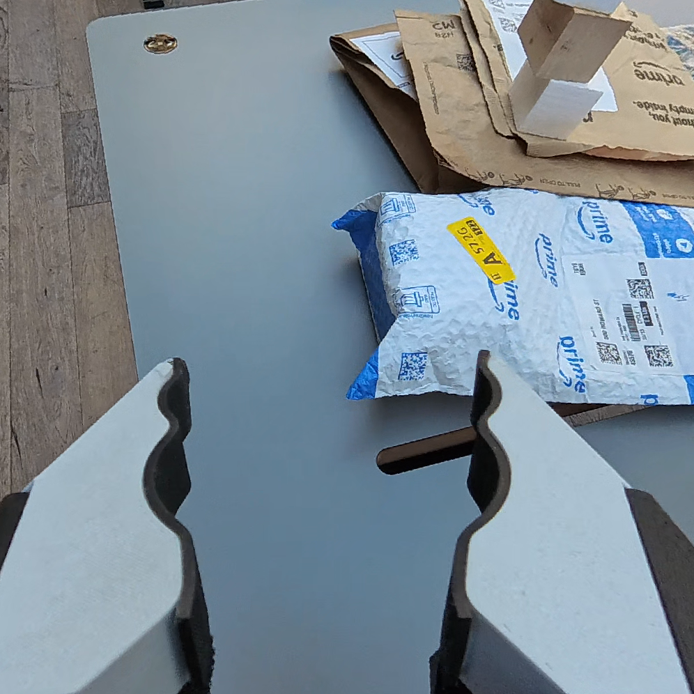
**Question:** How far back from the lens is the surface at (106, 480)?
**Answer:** 8.9cm

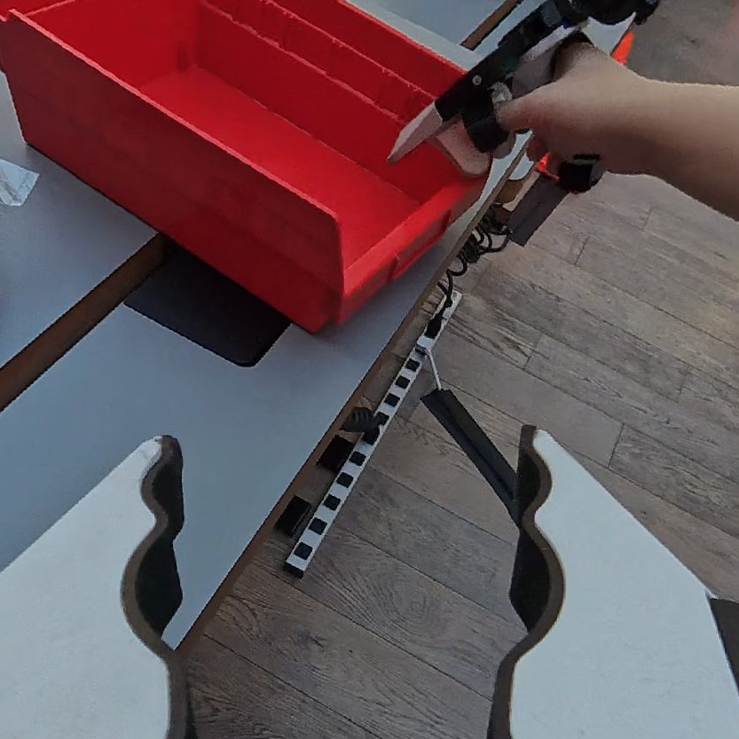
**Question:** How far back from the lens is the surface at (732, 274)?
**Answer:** 232.3cm

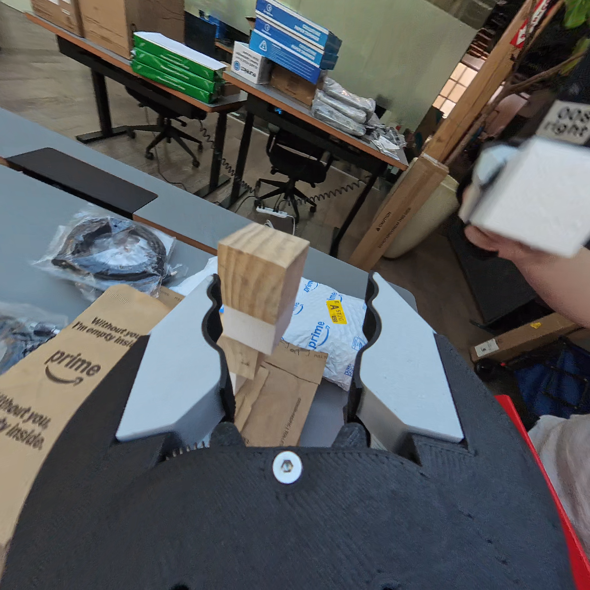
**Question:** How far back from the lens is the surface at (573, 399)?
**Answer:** 134.5cm

